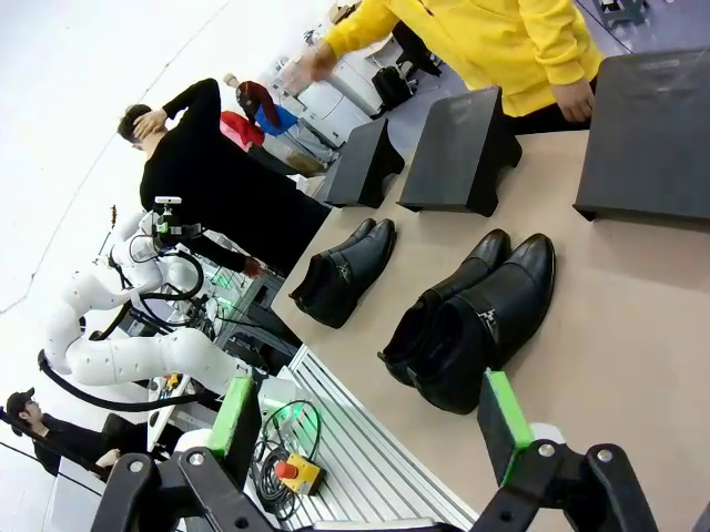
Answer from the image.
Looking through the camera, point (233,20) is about 3849mm away.
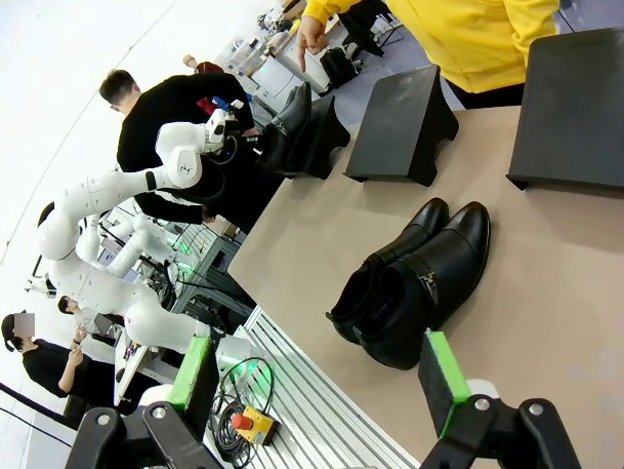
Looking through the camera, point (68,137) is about 3610mm away.
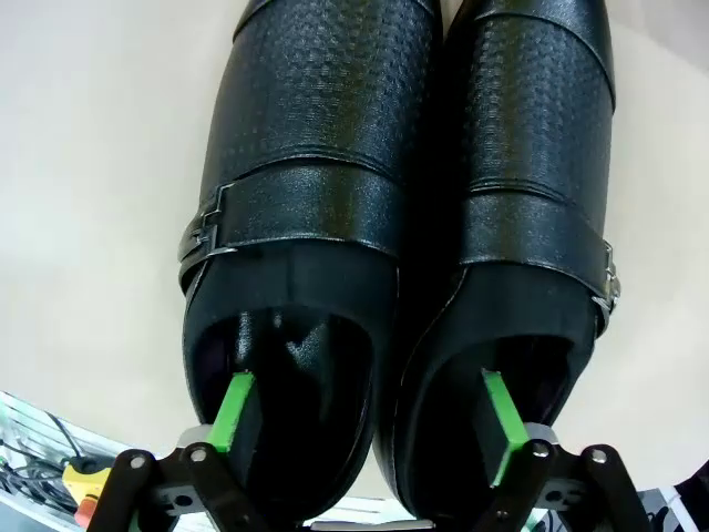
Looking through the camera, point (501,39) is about 115mm away.
